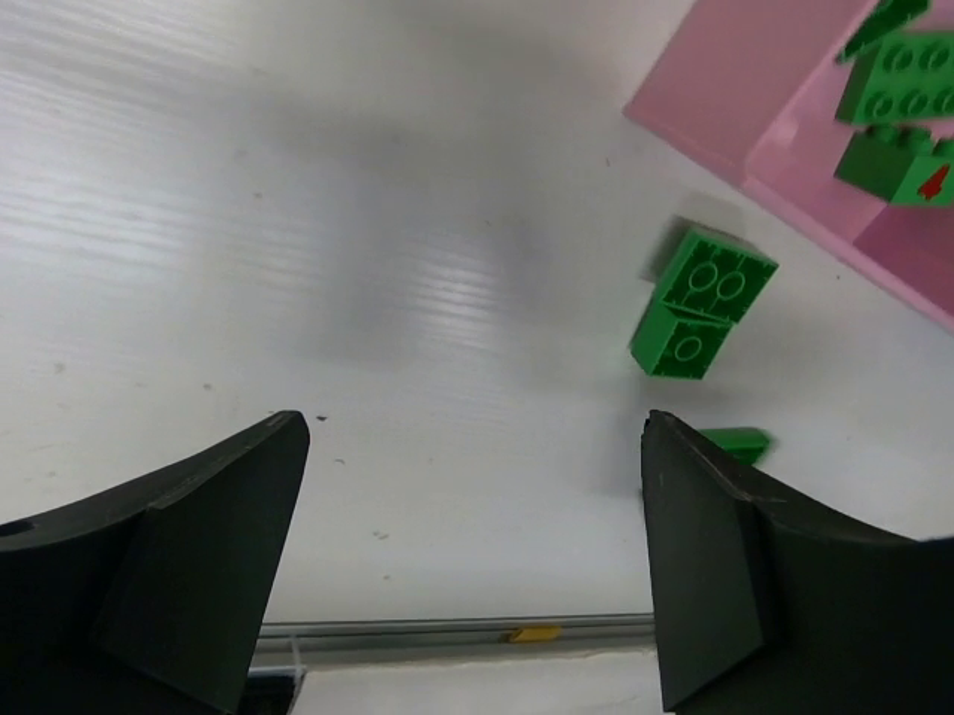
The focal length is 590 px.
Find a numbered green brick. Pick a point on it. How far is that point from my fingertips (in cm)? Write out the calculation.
Where the fingertips would meet: pixel (453, 428), depth ≈ 14.9 cm
Numbered green brick: pixel (713, 279), depth ≈ 24.3 cm
Ahead = object depth - fingertip depth = 24.3 - 14.9 = 9.4 cm
Right of the fingertips ≈ 10.4 cm
Down from the fingertips ≈ -5.1 cm
Total distance = sqrt(ahead^2 + right^2 + down^2) = sqrt(9.4^2 + 10.4^2 + (-5.1)^2) = 14.9 cm
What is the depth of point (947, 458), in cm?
43.1
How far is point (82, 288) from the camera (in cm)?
20.2
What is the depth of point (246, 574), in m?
0.118
